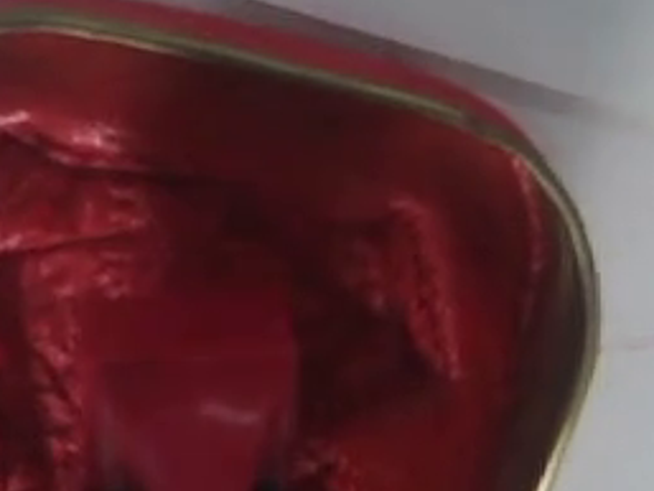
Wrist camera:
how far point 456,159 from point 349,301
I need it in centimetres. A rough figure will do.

2 centimetres.

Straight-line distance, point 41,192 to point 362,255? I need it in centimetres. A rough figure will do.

4 centimetres.

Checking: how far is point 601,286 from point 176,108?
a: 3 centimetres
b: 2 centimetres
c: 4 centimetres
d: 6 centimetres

d

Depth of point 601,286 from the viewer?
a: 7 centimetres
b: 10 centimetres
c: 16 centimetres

c

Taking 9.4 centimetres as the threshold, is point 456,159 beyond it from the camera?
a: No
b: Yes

b

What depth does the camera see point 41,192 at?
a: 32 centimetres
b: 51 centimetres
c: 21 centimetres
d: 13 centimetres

d

